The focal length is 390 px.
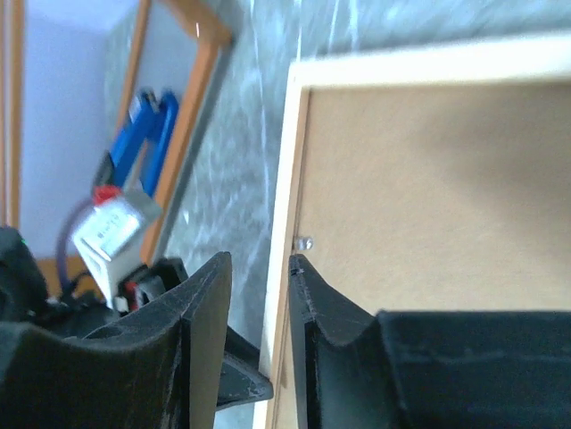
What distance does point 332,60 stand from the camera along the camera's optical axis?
22.4 centimetres

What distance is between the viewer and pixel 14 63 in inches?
11.47

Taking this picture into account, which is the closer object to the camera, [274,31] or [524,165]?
[524,165]

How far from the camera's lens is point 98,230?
244 millimetres

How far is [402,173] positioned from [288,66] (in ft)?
0.428

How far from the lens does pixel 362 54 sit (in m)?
0.227

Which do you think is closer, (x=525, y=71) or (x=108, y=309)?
(x=525, y=71)

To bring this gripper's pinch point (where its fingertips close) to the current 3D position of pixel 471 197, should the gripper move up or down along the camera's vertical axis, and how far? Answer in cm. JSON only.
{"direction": "up", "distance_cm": 2.5}

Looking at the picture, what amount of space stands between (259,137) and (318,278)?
0.217 m

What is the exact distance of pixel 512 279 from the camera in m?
0.162

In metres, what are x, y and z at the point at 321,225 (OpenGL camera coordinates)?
(0.023, -0.007, -0.249)

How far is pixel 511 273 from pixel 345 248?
92 mm

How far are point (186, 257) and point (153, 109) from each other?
0.531 ft

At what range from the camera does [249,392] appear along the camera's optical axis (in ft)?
0.910

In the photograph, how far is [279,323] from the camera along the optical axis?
0.911ft

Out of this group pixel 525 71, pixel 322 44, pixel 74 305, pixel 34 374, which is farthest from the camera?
pixel 74 305

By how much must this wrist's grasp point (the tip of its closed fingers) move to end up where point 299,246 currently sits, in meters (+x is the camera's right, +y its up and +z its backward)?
(0.019, -0.004, -0.116)

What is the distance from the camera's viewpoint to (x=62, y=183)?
0.620 meters

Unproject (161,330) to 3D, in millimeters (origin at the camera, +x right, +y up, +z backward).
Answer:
(-24, -22, -74)

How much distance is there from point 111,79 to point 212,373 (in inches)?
24.43

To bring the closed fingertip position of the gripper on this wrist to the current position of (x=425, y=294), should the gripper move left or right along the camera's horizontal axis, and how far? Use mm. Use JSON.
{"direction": "right", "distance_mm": 79}

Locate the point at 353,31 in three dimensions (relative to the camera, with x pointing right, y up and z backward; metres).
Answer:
(0.041, 0.109, -0.231)

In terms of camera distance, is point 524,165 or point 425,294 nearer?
point 524,165

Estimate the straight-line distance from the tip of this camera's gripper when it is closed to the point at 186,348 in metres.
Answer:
0.075

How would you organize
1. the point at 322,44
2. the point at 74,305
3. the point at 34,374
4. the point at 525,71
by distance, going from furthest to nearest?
the point at 74,305
the point at 322,44
the point at 525,71
the point at 34,374

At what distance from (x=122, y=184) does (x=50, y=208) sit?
11.39 inches

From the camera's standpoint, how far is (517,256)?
0.160m
